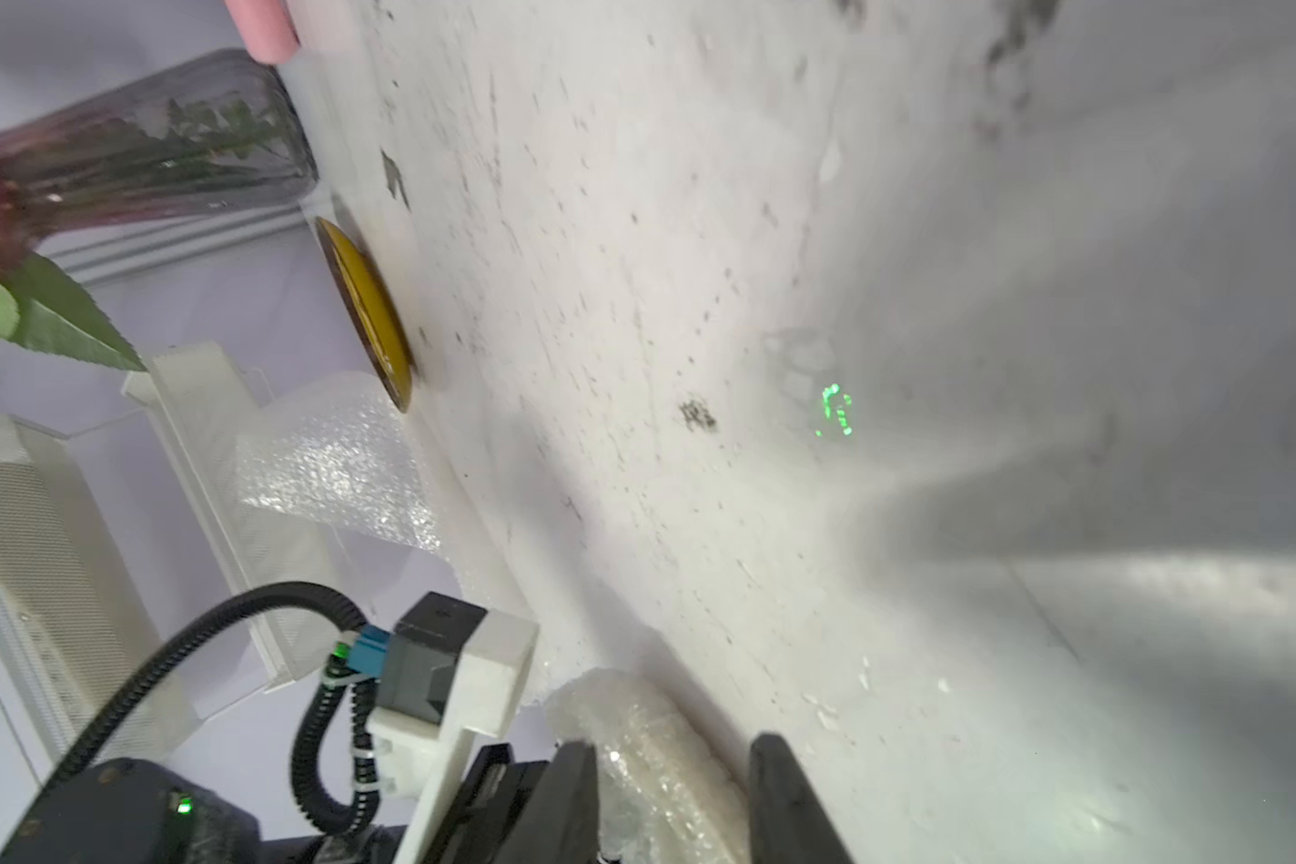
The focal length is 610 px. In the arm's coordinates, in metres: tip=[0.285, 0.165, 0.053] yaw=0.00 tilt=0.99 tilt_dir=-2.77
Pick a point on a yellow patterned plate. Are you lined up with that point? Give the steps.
Yellow patterned plate: at (370, 314)
Going straight down, the gripper lands at: (868, 620)
Error right in the image ≈ -0.394 m
Error up in the image ≈ -0.148 m, ignoring height (the point only appears above the landing spot because of the viewpoint)
Image right, in the arm's axes = (cos(yaw), sin(yaw)) = (cos(0.00), sin(0.00)) = (1.000, 0.000)
Image up, in the arm's axes = (-sin(yaw), cos(yaw)) = (0.000, 1.000)
Move = error right × image right + error up × image up = -0.394 × (1.000, 0.000) + (-0.148) × (0.000, 1.000) = (-0.394, -0.148) m
New position = tip + move = (0.285, 0.165) + (-0.394, -0.148) = (-0.109, 0.017) m
Length of the move = √((-0.394)² + (-0.148)²) = 0.421 m
Lined up (within 0.02 m)? 0.421 ≥ 0.02, so no
